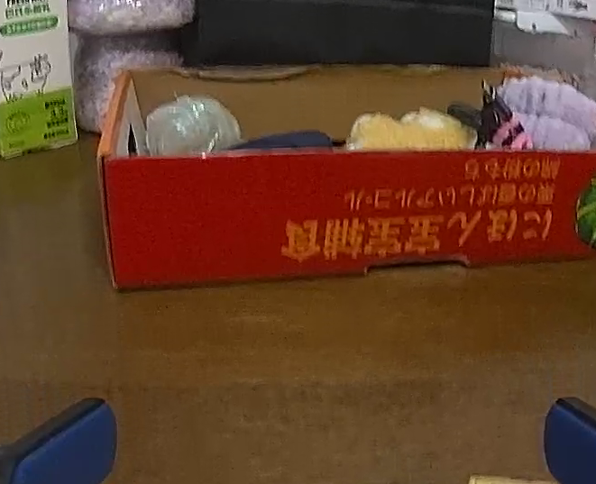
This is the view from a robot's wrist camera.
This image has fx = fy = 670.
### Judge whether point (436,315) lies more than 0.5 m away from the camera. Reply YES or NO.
NO.

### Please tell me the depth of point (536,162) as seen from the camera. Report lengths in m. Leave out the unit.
0.341

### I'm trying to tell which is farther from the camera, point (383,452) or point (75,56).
point (75,56)

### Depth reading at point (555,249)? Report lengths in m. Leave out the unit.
0.371

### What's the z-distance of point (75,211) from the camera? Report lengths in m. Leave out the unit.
0.424

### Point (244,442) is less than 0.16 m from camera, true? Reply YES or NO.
NO.

